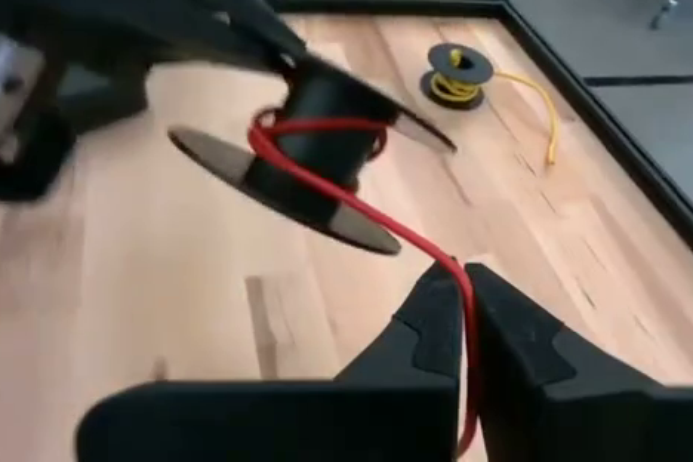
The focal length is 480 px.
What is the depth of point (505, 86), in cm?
52.4
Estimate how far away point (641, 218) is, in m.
0.428
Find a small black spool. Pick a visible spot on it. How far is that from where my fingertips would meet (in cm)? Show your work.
Where the fingertips would meet: pixel (465, 280), depth ≈ 10.9 cm
Small black spool: pixel (473, 71), depth ≈ 46.9 cm
Ahead = object depth - fingertip depth = 46.9 - 10.9 = 36.0 cm
Right of the fingertips ≈ 4.3 cm
Down from the fingertips ≈ -14.2 cm
Straight-line distance = √(ahead² + right² + down²) = √(36.0² + 4.3² + (-14.2)²) = 38.9 cm
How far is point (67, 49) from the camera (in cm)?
14.2
